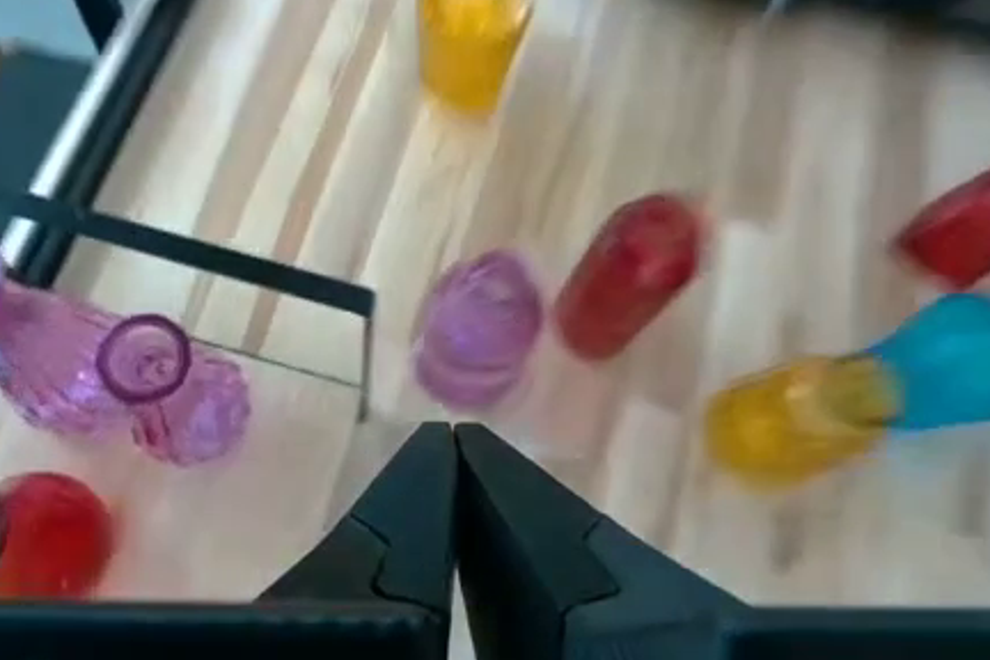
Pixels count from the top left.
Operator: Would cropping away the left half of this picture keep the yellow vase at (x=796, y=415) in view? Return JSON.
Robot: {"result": "yes"}
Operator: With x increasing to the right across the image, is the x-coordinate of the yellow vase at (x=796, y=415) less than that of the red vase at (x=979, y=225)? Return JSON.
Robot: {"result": "yes"}
